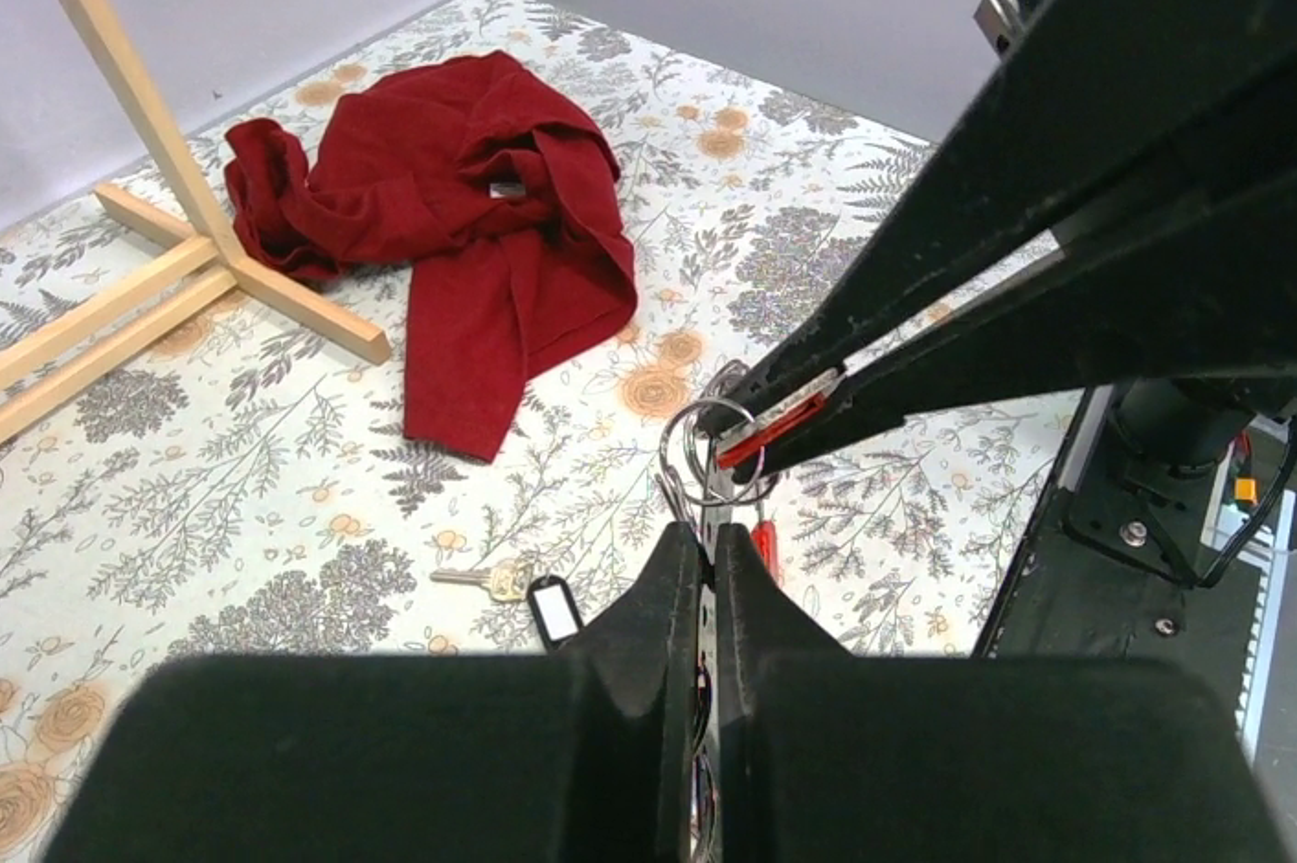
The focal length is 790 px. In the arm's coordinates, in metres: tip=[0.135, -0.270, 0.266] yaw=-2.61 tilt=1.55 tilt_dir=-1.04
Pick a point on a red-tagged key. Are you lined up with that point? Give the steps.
Red-tagged key: at (778, 419)
Going straight down, the gripper lands at: (712, 529)
Gap right in the image ≈ 0.010 m
Gap up in the image ≈ 0.006 m
Image right, in the arm's axes = (cos(yaw), sin(yaw)) = (cos(-2.61), sin(-2.61)) = (-0.862, -0.507)
Image up, in the arm's axes = (-sin(yaw), cos(yaw)) = (0.507, -0.862)
Move = gap right · image right + gap up · image up = 0.010 · (-0.862, -0.507) + 0.006 · (0.507, -0.862) = (-0.006, -0.010) m
Target = tip + move = (0.135, -0.270) + (-0.006, -0.010) = (0.129, -0.280) m
Distance to move = √((-0.006)² + (-0.010)²) = 0.012 m
Lined up (within 0.02 m)? 0.012 < 0.02, so yes
